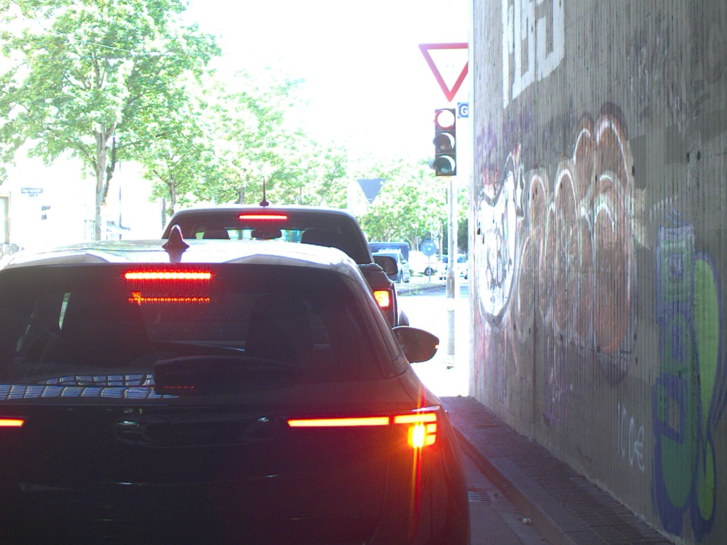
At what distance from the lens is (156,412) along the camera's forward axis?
4.39 m

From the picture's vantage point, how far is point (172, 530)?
4258mm

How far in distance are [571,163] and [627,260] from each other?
6.75ft

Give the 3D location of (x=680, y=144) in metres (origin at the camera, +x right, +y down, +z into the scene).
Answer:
(1.51, -0.60, 7.83)

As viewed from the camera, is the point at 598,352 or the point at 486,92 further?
the point at 486,92

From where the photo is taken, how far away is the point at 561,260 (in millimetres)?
11457

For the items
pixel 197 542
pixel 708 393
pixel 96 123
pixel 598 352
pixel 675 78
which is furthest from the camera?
pixel 96 123

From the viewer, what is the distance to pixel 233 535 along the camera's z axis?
14.3 feet

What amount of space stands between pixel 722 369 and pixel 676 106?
1508 mm

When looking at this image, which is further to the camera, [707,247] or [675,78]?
[675,78]

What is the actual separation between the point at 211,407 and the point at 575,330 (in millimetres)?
6764

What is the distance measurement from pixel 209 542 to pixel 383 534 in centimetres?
46

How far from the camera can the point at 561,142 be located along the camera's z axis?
1129cm

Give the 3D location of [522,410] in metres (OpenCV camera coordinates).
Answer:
(1.28, 1.10, 13.19)

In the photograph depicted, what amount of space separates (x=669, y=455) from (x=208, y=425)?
427cm

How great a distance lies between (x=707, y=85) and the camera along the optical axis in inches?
293

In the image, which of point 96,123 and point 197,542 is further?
point 96,123

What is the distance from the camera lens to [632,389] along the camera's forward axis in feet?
29.7

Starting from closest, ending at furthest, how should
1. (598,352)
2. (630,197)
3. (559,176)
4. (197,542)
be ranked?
(197,542) < (630,197) < (598,352) < (559,176)

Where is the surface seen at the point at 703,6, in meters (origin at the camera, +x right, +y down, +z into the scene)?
(1.54, -1.20, 7.44)

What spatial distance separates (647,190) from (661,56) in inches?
29.4

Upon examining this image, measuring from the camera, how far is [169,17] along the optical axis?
5441 centimetres

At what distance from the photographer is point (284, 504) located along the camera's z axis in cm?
435
